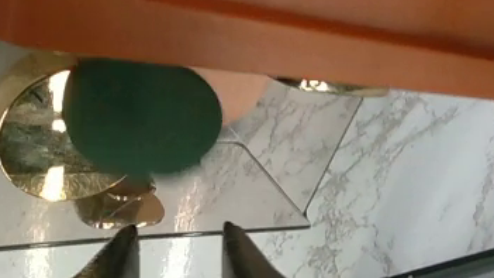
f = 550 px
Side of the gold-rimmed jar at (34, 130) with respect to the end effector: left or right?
Left
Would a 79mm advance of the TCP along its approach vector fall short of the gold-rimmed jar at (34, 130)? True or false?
False
